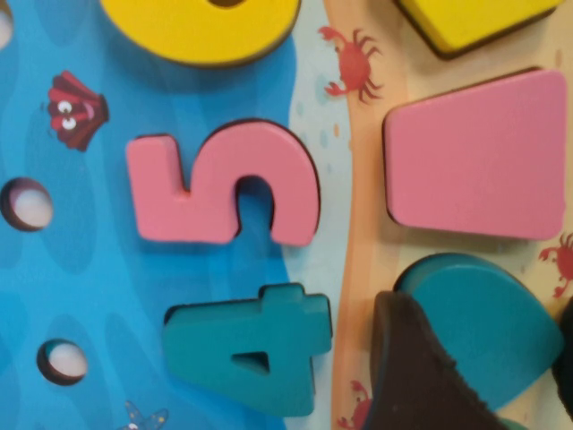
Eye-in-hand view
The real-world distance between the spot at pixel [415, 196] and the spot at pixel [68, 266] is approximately 3 in.
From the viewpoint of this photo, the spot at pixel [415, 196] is 4 in away.
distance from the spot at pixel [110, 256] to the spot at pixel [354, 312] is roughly 2 in
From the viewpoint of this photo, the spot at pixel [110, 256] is 5 in away.
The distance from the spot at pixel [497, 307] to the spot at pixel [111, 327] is 3 in.
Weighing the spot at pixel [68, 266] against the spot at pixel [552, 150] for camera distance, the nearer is the spot at pixel [552, 150].
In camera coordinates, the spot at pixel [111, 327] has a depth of 5 in.
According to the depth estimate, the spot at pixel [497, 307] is 5 in from the camera.
